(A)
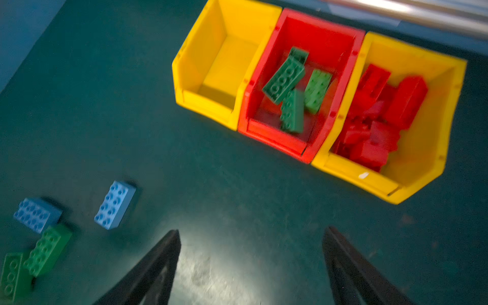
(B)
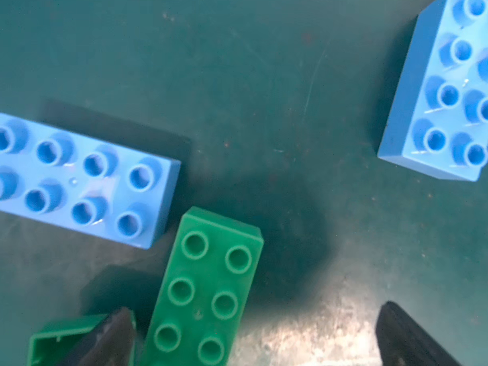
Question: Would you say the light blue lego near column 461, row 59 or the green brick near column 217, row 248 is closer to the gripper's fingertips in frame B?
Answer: green brick

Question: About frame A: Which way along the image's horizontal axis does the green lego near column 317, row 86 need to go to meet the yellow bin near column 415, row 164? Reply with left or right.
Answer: right

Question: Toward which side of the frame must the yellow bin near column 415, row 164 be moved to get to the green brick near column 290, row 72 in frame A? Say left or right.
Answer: left

